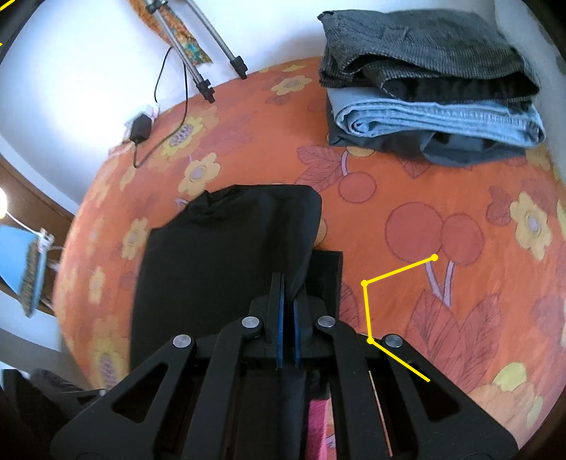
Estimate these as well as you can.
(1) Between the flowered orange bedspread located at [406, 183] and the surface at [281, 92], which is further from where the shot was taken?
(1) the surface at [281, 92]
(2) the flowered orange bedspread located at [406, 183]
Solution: (1)
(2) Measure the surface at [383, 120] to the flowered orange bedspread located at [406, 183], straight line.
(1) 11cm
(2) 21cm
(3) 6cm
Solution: (3)
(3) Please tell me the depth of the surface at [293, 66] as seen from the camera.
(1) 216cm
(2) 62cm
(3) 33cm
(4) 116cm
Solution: (3)
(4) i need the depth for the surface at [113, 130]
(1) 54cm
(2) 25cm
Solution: (1)
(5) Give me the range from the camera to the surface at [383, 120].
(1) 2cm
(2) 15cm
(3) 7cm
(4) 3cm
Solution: (2)
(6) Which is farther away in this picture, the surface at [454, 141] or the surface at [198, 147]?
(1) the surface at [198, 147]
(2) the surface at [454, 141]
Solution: (1)
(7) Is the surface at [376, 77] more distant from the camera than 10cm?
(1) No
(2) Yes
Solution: (2)
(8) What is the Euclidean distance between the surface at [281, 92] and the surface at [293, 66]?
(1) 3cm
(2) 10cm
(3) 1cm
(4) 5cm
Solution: (2)
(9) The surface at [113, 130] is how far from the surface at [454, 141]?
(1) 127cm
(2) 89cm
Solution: (2)
